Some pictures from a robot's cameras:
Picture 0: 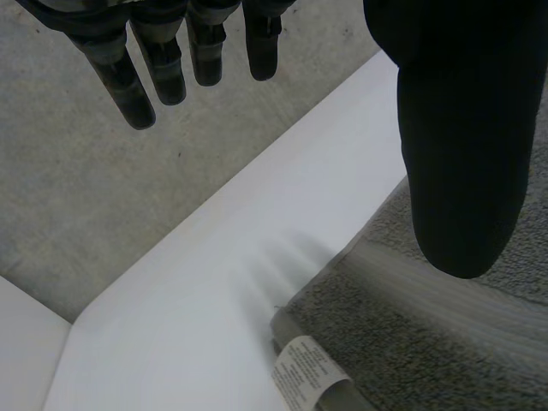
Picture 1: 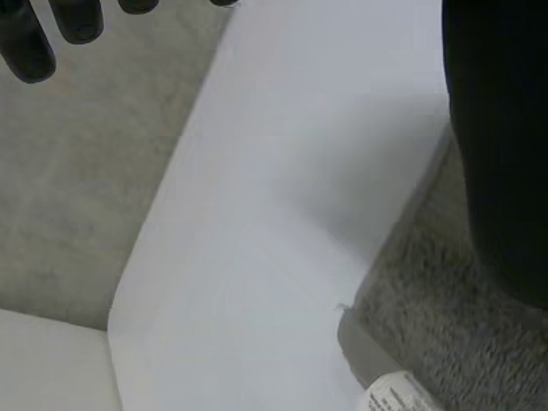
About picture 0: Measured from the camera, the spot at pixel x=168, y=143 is 616 millimeters away.
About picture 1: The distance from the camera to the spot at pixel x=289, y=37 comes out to 438 millimeters.
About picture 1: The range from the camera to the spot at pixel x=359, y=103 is 319 millimeters.
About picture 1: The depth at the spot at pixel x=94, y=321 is 634 millimeters.
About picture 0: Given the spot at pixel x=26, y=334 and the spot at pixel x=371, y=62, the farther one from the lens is the spot at pixel x=371, y=62.
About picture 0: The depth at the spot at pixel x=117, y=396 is 341 millimeters.
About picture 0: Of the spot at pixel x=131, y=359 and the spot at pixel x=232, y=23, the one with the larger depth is the spot at pixel x=232, y=23.
